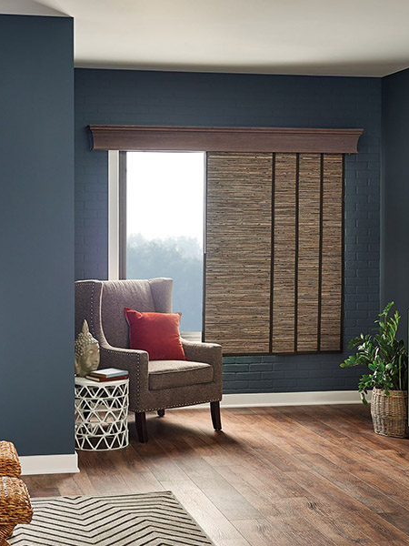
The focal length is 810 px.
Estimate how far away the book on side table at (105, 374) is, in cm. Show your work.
Endpoints: (86, 377), (128, 372)
Actual span ≈ 27.6 cm
Span in the image = √((128 − 86)² + (377 − 372)²) = 42 px
Distance = focal length × actual span ÷ span in the image = 810 × 27.6 ÷ 42 = 532.3 cm
